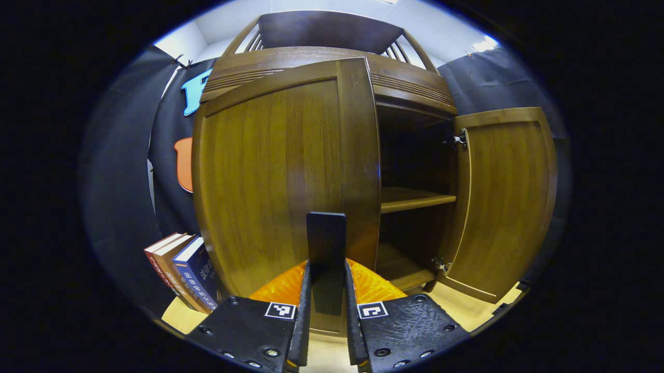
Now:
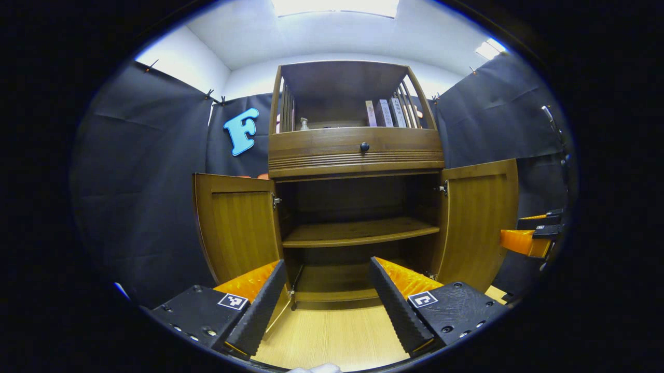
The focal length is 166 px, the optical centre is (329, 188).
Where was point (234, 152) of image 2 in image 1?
[186, 112]
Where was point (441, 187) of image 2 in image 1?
[456, 138]
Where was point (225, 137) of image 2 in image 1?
[181, 97]
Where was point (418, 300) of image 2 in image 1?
on the gripper
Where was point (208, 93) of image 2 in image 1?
[177, 57]
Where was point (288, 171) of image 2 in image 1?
[229, 90]
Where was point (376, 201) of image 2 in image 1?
hidden
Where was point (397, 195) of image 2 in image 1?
[383, 162]
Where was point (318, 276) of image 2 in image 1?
hidden
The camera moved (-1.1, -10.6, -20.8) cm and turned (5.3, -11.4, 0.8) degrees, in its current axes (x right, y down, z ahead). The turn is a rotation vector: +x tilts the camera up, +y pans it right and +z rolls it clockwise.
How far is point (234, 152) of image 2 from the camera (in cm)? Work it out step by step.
Same point in image 1: (186, 112)
Lens distortion: too large to triangulate
Depth by eye ≈ 86.2 cm
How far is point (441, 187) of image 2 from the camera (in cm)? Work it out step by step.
Same point in image 1: (456, 138)
Lens distortion: too large to triangulate
Depth by eye ≈ 43.6 cm
